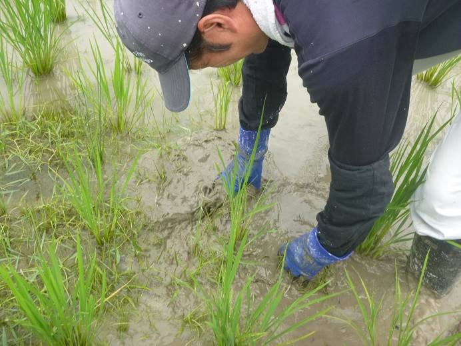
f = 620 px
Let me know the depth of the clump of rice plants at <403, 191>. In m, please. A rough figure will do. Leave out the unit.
1.4

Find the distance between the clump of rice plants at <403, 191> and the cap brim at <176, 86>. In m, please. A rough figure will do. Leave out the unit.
0.6

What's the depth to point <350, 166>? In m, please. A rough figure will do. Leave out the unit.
1.2

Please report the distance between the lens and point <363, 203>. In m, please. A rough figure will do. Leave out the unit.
1.3

